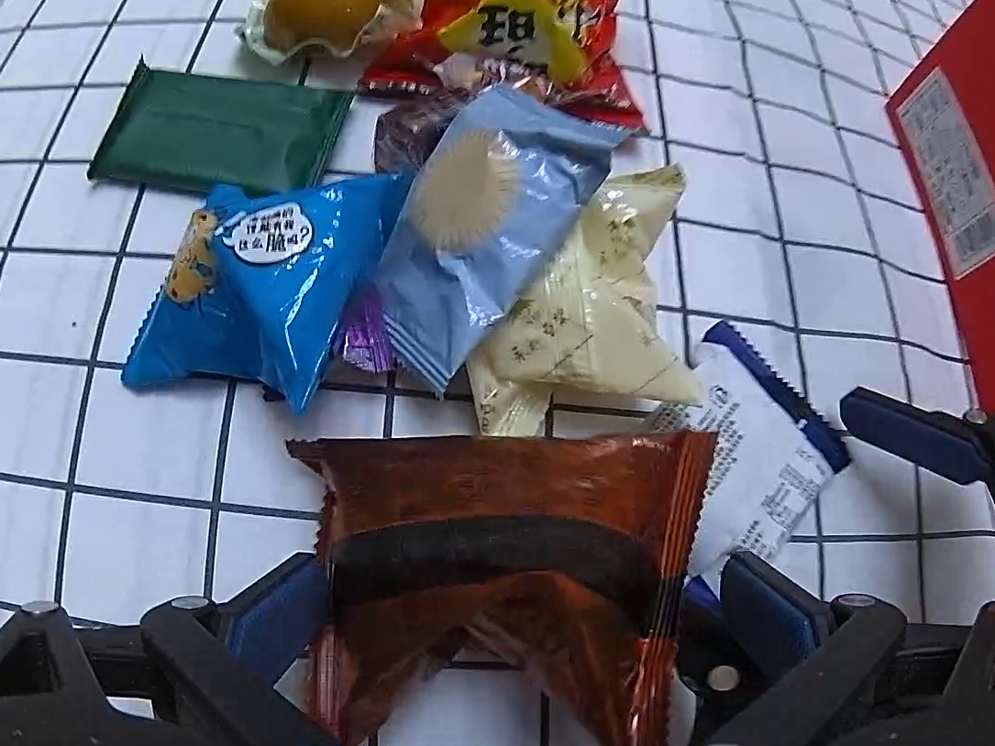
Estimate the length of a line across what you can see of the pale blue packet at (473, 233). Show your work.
Actual span: about 7.9 cm
Edges: (395, 351), (556, 110)
Span in pixels = sqrt((556 - 395)^2 + (351 - 110)^2) = 290 px
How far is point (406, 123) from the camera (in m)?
0.19
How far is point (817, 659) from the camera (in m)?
0.08
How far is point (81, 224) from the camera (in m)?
0.19
